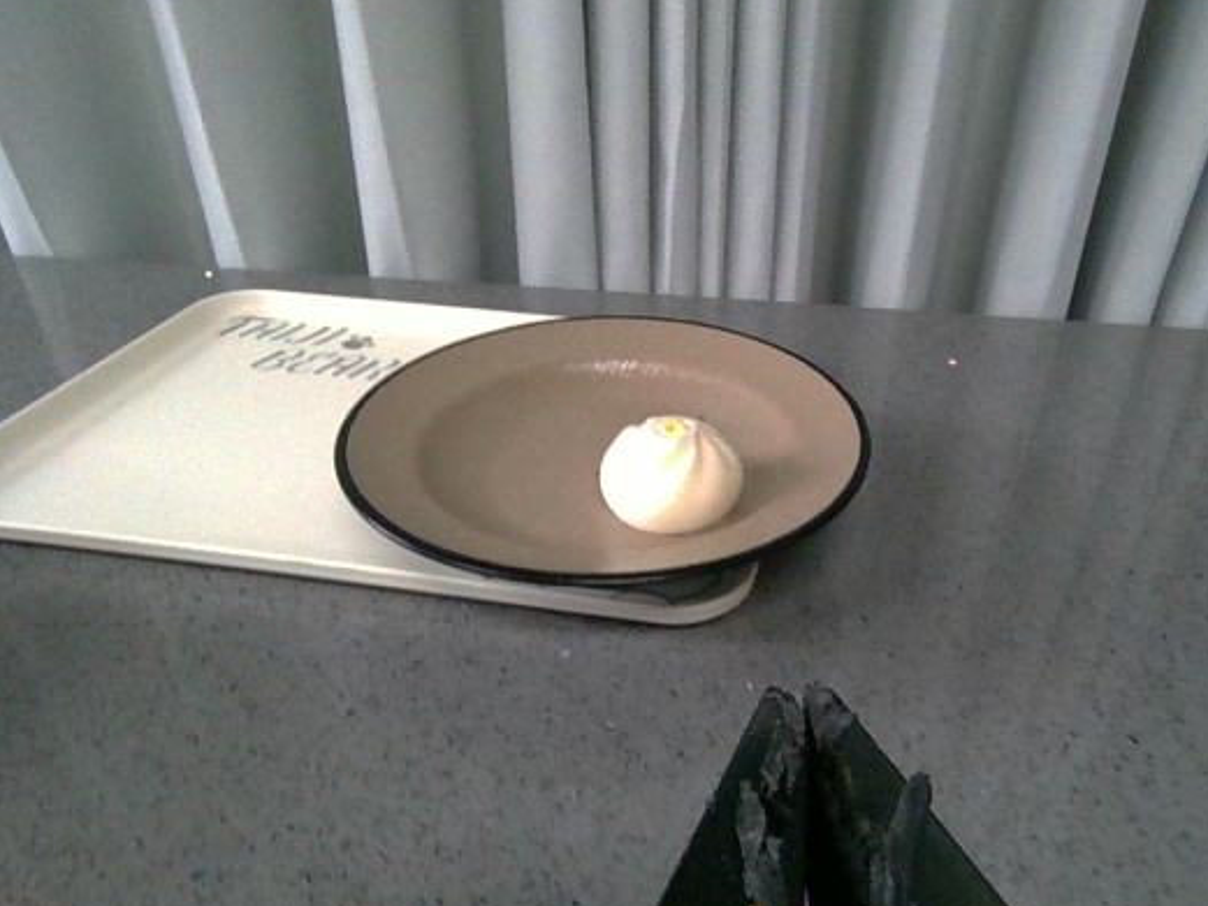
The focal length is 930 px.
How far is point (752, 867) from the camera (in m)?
0.07
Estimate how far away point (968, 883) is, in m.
0.07
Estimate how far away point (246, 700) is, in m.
0.33
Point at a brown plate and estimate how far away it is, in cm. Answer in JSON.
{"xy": [474, 453], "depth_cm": 41.7}
